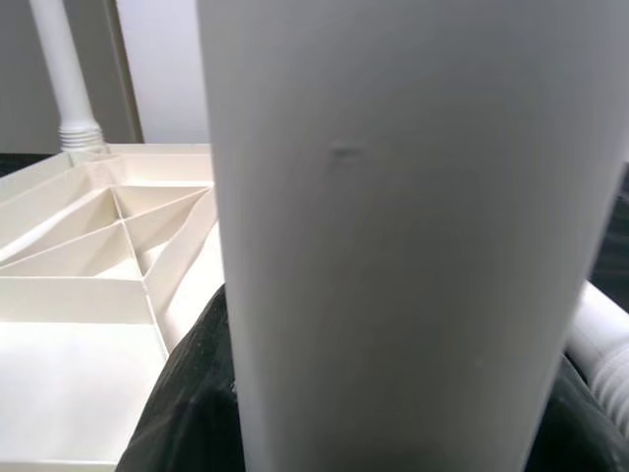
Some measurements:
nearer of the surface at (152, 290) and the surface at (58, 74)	The surface at (152, 290)
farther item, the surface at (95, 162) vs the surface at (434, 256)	The surface at (95, 162)
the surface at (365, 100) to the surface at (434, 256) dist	2.1 cm
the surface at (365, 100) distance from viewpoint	4.5 cm
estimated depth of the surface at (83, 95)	48.7 cm
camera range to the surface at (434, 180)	4.7 cm
